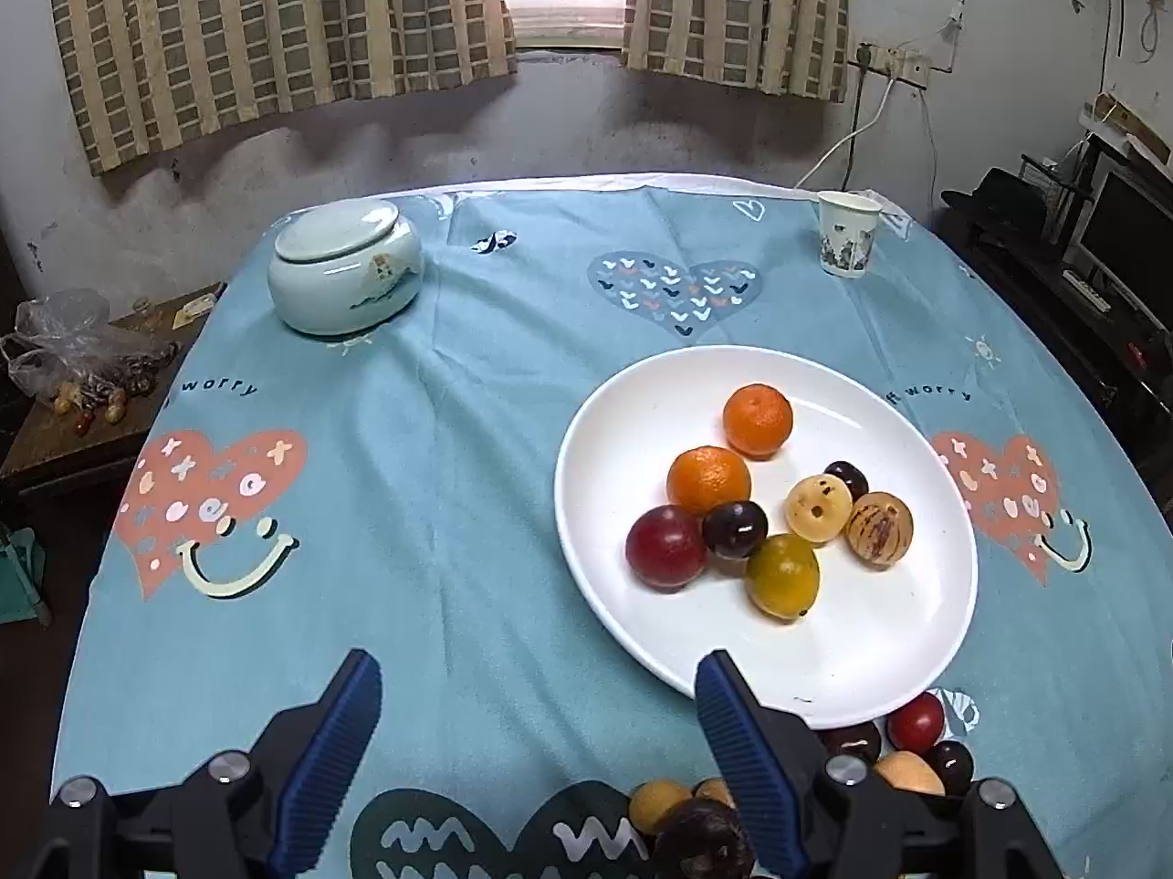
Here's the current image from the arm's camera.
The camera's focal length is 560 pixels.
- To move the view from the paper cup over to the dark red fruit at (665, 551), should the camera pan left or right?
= left
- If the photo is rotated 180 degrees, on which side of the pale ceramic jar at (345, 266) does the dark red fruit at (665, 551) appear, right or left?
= left
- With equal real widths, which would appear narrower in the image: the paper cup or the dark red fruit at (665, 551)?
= the paper cup
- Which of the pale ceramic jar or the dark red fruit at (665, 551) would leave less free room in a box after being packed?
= the pale ceramic jar
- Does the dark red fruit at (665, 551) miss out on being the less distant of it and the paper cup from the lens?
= no
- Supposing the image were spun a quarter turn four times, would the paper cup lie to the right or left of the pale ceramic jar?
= right
